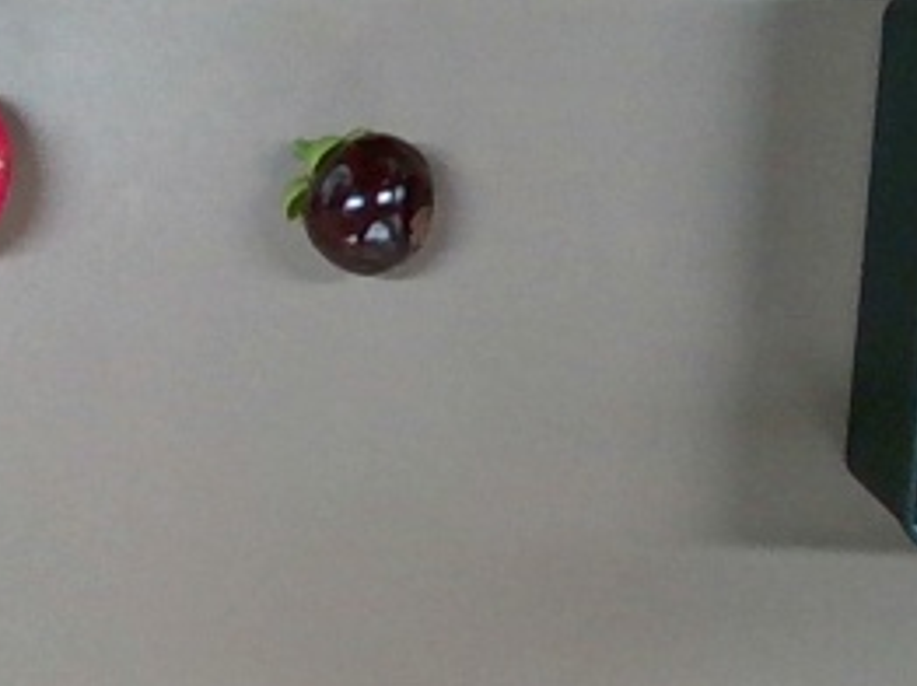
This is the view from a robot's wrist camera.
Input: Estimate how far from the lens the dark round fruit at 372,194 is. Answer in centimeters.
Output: 57.4 cm.
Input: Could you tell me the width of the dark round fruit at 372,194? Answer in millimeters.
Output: 59 mm
